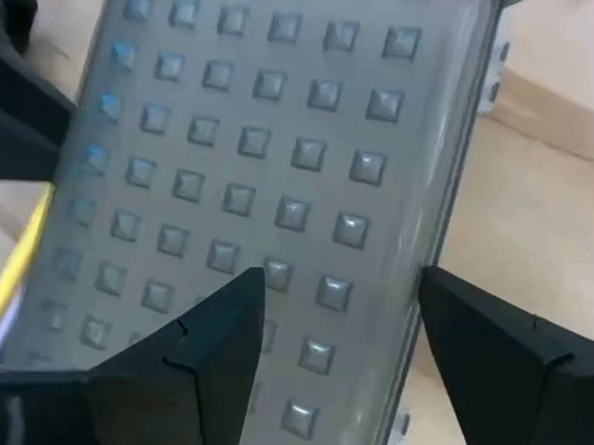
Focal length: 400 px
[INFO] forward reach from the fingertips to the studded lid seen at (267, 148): 2.7cm
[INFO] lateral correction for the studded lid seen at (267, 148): left
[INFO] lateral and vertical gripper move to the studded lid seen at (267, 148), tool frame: 2.4cm left / 3.4cm up
